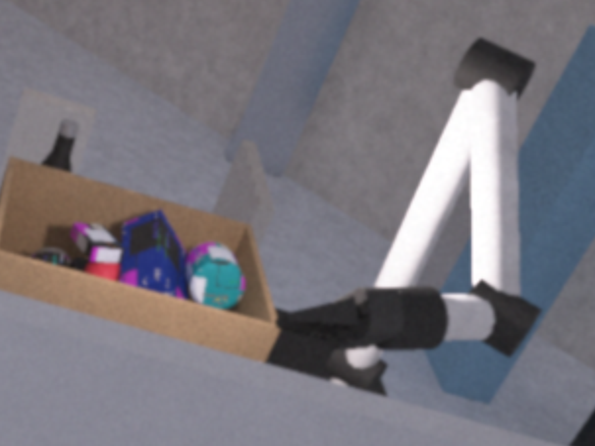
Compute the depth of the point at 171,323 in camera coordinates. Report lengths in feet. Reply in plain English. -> Estimated at 4.2ft.
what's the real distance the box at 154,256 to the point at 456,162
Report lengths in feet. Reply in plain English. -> About 1.5ft apart.
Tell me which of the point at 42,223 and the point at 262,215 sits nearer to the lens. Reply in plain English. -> Closer: the point at 42,223
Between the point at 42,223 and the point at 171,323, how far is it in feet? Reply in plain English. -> Best guess: 1.1ft.
